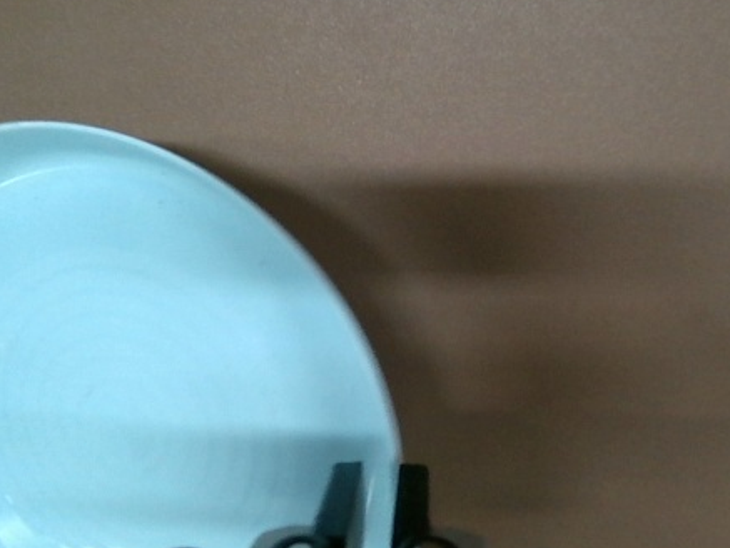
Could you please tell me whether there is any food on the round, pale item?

No, the part of it that is in view is empty.

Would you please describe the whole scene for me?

A pale blue, round plate lies on a plain brown surface, with only part of it in view on the left. Two dark gripper fingers reach in from the bottom, one on each side of the plate's rim. Soft shadows fall across the brown surface to the right.

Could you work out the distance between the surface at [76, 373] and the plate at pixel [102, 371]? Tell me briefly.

The distance from the surface at [76, 373] to the plate at pixel [102, 371] is 1.0 cm.

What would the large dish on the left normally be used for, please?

Serving or eating food.

